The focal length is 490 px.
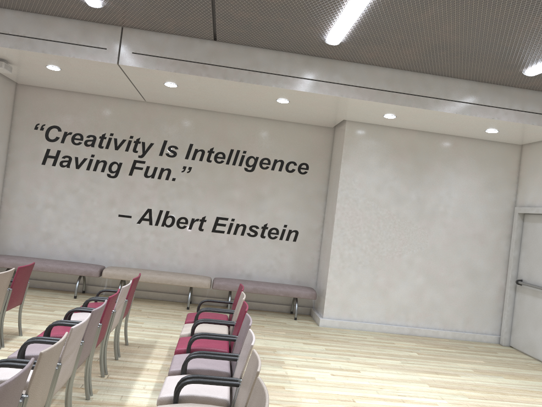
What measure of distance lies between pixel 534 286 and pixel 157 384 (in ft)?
20.0

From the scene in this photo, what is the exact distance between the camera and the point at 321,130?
29.9 ft

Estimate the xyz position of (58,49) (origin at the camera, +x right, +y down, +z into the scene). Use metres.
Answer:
(-2.76, -2.00, 6.35)

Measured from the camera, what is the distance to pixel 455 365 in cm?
677

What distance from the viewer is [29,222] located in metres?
8.60

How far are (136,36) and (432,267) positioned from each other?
598 centimetres

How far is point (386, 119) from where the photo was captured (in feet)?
25.4

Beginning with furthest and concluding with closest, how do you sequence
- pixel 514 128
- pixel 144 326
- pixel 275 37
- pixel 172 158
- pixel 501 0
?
pixel 172 158 → pixel 514 128 → pixel 144 326 → pixel 275 37 → pixel 501 0

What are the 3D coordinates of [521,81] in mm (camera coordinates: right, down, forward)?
(3428, -1674, 6647)

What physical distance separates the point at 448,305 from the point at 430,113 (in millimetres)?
3485

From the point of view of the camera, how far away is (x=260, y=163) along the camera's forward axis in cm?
899

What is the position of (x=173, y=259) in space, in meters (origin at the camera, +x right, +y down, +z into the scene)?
(-1.77, 1.02, 8.84)

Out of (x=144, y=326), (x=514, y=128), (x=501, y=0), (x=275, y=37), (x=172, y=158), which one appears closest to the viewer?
(x=501, y=0)

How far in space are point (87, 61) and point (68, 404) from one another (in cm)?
448

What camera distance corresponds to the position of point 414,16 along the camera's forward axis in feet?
16.5

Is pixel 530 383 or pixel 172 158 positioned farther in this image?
pixel 172 158

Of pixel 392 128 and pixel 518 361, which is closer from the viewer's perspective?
pixel 518 361

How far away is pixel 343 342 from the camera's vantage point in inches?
288

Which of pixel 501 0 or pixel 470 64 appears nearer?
pixel 501 0

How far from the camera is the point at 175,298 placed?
878cm

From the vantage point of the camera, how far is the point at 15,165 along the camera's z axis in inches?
338

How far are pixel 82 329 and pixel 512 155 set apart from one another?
776cm

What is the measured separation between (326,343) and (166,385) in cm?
396
